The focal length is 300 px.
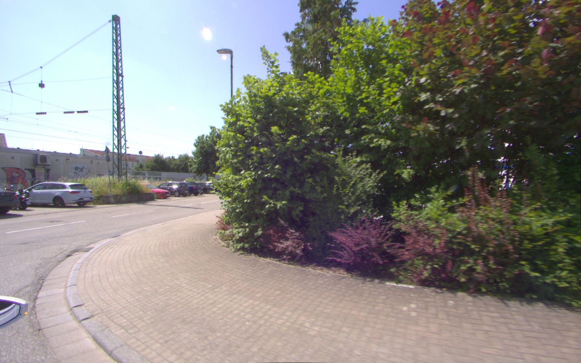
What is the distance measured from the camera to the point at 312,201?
244 inches

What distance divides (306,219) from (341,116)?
257 centimetres

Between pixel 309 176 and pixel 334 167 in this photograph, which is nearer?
pixel 309 176

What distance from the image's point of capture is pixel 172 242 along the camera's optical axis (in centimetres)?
749

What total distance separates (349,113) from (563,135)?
3355 millimetres

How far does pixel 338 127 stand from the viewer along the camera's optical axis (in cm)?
722

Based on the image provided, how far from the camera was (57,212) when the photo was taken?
47.5 feet

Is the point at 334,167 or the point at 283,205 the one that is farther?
the point at 334,167

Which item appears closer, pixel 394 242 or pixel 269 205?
pixel 269 205

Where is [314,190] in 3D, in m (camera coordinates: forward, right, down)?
(5.46, 0.44, 0.07)

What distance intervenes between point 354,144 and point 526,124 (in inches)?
114

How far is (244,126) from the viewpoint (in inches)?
251

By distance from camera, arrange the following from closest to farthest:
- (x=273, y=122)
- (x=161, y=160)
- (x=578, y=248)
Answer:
(x=578, y=248) → (x=273, y=122) → (x=161, y=160)

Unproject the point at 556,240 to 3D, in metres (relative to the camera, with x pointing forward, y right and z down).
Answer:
(3.39, 3.04, 0.59)

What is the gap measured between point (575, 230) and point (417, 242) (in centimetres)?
431

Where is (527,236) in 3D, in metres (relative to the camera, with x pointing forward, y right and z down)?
(3.50, 2.79, 0.56)

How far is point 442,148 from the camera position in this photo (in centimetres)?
483

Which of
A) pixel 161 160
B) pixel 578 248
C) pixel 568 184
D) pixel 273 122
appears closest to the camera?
pixel 578 248

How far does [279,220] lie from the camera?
6278 millimetres

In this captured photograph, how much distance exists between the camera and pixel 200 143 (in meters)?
39.1

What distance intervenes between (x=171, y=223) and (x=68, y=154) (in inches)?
718

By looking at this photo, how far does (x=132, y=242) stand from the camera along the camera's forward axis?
765 cm

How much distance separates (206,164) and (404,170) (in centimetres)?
3664
